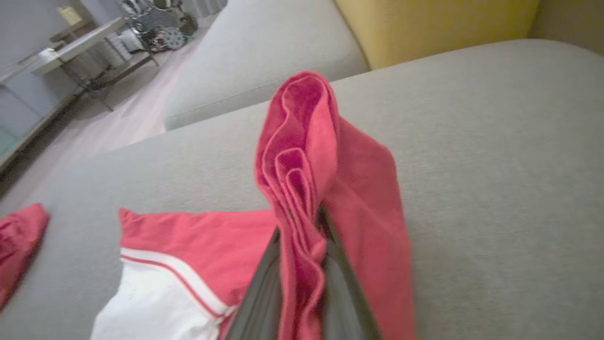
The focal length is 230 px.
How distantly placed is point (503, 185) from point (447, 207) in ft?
0.174

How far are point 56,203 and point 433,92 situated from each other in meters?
0.663

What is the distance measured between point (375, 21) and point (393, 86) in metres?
0.228

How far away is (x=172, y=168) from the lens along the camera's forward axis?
0.356 metres

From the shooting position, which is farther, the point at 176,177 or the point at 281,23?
the point at 281,23

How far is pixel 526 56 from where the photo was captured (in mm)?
309

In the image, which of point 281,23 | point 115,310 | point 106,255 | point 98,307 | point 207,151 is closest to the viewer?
point 115,310

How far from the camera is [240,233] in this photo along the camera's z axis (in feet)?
0.736

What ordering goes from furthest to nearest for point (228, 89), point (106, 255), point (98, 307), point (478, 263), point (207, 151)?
point (228, 89) → point (207, 151) → point (106, 255) → point (98, 307) → point (478, 263)

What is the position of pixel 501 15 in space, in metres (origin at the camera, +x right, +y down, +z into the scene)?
(0.366, -0.321, 0.406)

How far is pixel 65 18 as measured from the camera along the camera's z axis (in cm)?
207.2

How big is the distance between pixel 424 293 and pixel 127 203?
0.391 metres

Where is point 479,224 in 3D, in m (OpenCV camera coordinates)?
(0.145, 0.029, 0.188)

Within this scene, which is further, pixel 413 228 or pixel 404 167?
pixel 404 167

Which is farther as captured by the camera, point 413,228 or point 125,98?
point 125,98

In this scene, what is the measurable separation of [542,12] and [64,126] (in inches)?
118.01

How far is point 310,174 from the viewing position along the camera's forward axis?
0.096 metres

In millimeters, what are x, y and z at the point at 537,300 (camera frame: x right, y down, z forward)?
(161, 76, 152)

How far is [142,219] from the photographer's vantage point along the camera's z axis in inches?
10.15

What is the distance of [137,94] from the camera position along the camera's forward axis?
1866mm

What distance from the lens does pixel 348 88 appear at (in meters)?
0.368

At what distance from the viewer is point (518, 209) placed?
18.6 cm

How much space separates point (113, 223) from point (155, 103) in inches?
65.00
